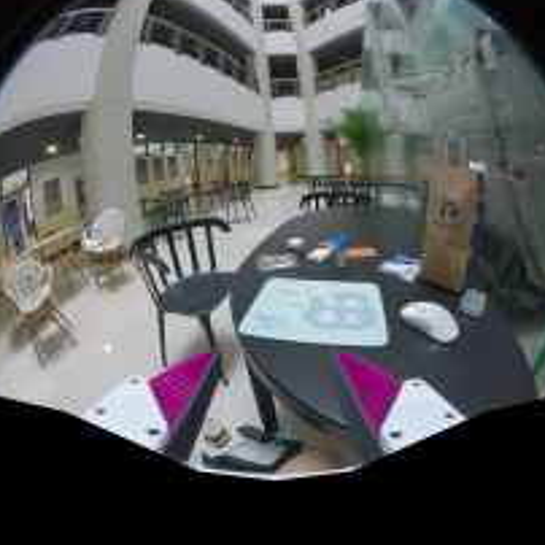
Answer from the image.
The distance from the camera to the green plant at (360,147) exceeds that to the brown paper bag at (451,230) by 3439mm.
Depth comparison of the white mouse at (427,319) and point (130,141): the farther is point (130,141).
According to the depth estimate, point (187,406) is 90mm from the camera.
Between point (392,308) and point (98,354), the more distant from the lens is point (98,354).
